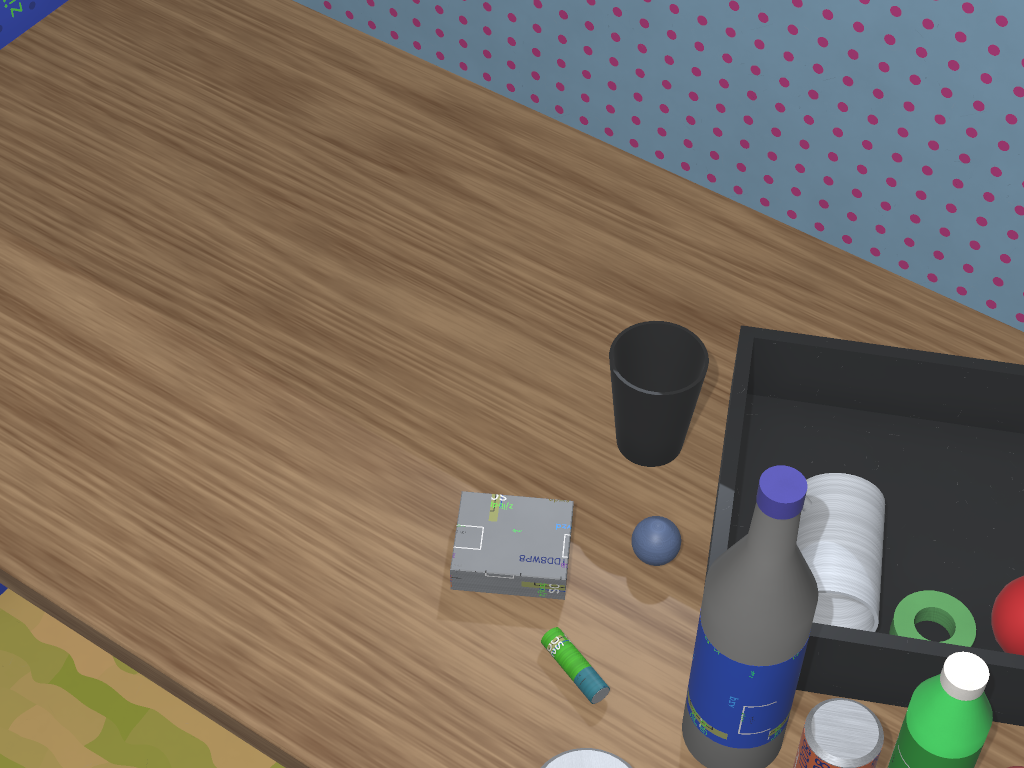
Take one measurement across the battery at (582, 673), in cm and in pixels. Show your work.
True size ≈ 6.7 cm
Edge pixels: (547, 632), (603, 698)
Size in pixels = √((603 - 547)² + (698 - 632)²) = 87 px
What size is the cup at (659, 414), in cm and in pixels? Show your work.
True size ≈ 12.2 cm
Edge pixels: (659, 321), (659, 465)
Size in pixels = 465 - 321 = 144 px
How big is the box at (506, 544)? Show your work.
True size ≈ 9.1 cm
Edge pixels: (454, 540), (569, 550)
Size in pixels = √((569 - 454)² + (550 - 540)²) = 115 px
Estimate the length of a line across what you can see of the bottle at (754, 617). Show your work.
True size ≈ 7.3 cm
Edge pixels: (701, 609), (810, 627)
Size in pixels = √((810 - 701)² + (627 - 609)²) = 110 px
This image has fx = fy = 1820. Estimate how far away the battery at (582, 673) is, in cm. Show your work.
Depth = focal length · true size / size in pixels = 1820 · 6.7 / 87 = 140.2 cm
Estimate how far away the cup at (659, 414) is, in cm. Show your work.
Depth = focal length · true size / size in pixels = 1820 · 12.2 / 144 = 154.2 cm
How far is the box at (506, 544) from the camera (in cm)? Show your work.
Depth = focal length · true size / size in pixels = 1820 · 9.1 / 115 = 144.0 cm
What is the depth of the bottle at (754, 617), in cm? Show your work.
Depth = focal length · true size / size in pixels = 1820 · 7.3 / 110 = 120.8 cm
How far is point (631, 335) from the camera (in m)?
1.492
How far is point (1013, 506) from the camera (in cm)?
150.4
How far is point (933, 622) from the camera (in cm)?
142.8
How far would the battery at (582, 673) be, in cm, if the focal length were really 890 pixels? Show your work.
Depth = focal length · true size / size in pixels = 890 · 6.7 / 87 = 68.5 cm
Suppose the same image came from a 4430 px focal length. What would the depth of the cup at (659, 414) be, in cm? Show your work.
Depth = focal length · true size / size in pixels = 4430 · 12.2 / 144 = 375.3 cm
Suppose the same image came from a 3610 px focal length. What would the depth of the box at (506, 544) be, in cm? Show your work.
Depth = focal length · true size / size in pixels = 3610 · 9.1 / 115 = 285.7 cm
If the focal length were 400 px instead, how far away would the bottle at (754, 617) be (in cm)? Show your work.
Depth = focal length · true size / size in pixels = 400 · 7.3 / 110 = 26.5 cm
